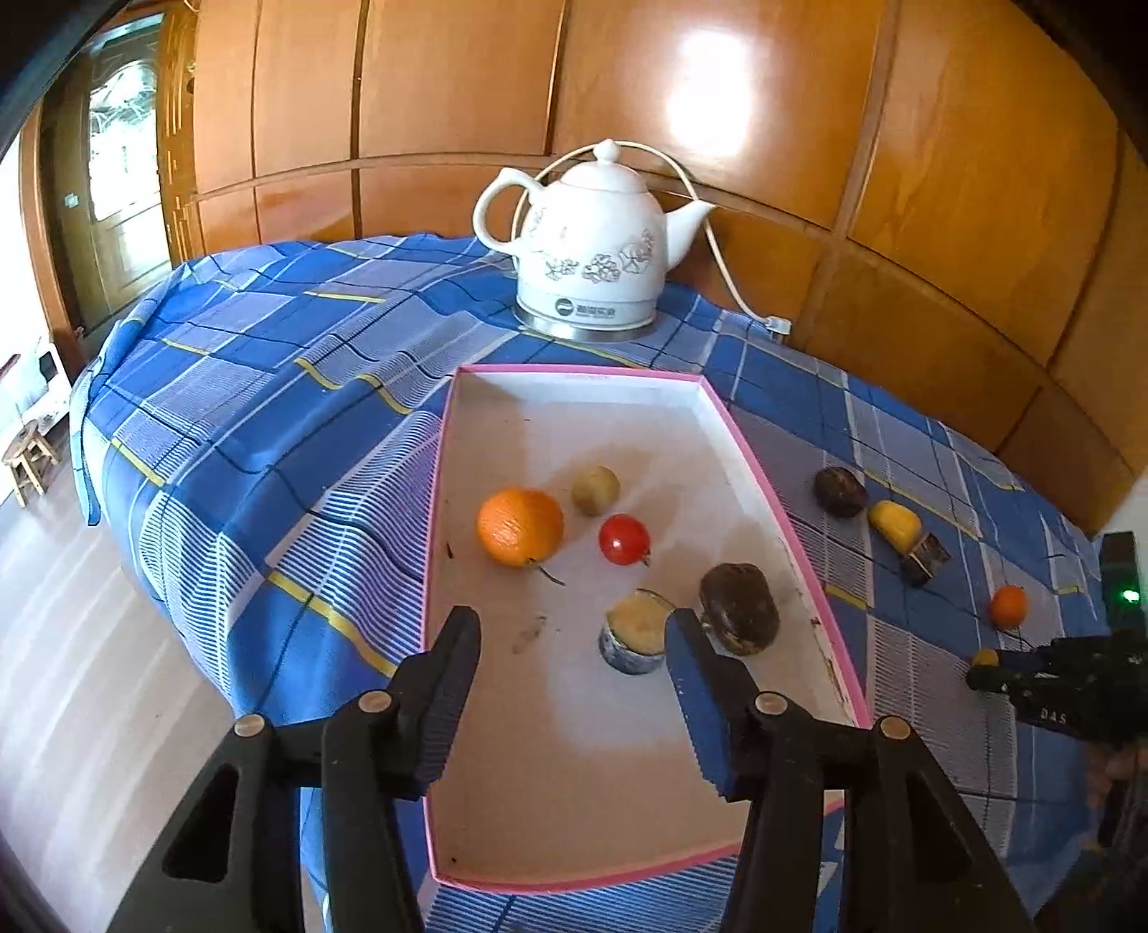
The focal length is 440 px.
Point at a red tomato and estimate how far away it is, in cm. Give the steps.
Location: (623, 539)
Edges: (611, 516), (635, 562)
Size in pixels = sqrt((635 - 611)^2 + (562 - 516)^2) = 52 px
Real size ≈ 2.6 cm
Distance = focal length * real size / size in pixels = 440 * 2.6 / 52 = 22.0 cm
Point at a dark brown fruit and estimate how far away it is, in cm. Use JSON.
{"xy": [739, 610], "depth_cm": 18.1}
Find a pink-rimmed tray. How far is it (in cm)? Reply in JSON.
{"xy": [572, 782], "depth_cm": 15.3}
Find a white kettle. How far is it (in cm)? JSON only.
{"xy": [595, 247], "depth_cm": 34.1}
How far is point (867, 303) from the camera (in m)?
0.43
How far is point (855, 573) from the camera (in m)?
0.25
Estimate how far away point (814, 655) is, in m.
0.19
